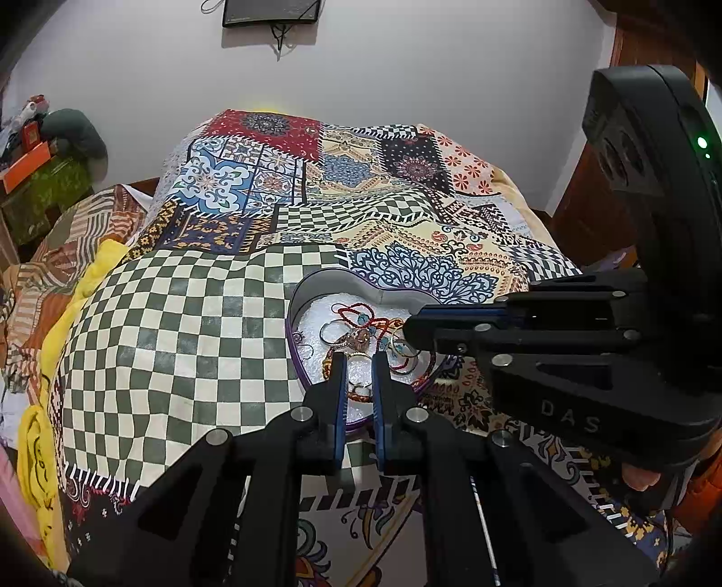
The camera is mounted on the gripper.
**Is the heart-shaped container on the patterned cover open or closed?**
Open

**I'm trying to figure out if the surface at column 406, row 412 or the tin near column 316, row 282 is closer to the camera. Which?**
The surface at column 406, row 412.

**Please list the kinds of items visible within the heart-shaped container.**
Rings, red cord and other small jewellery

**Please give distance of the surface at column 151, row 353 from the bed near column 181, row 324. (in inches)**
Around 1.1 inches.

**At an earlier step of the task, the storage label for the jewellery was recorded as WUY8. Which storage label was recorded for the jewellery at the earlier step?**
WUY8

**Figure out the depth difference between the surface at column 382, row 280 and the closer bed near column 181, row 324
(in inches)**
Around 2.6 inches.

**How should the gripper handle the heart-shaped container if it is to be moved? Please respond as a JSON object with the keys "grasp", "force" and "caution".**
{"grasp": "by the rim or side wall", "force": "gentle", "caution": "keep it level so that the contents do not spill"}

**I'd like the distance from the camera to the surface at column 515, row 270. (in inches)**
Around 8.8 inches.

